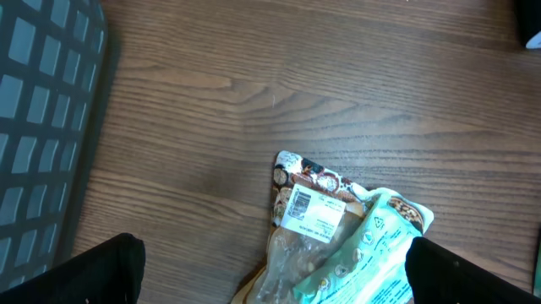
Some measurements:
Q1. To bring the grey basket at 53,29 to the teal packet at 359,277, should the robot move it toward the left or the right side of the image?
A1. Right.

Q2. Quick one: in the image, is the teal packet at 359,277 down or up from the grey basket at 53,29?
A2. Down.

